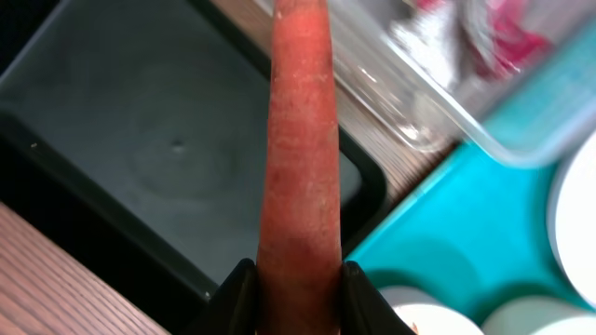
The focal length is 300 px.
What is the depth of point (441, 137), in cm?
23.4
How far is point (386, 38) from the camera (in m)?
0.219
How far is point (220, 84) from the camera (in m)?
0.222
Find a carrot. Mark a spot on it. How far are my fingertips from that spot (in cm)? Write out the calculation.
Where the fingertips would meet: pixel (295, 275), depth ≈ 9.5 cm
Carrot: pixel (299, 257), depth ≈ 8.3 cm
Ahead = object depth − fingertip depth = 8.3 − 9.5 = -1.2 cm
Right of the fingertips ≈ 0.1 cm
Down from the fingertips ≈ -0.9 cm
Straight-line distance = √(ahead² + right² + down²) = √((-1.2)² + 0.1² + (-0.9)²) = 1.5 cm
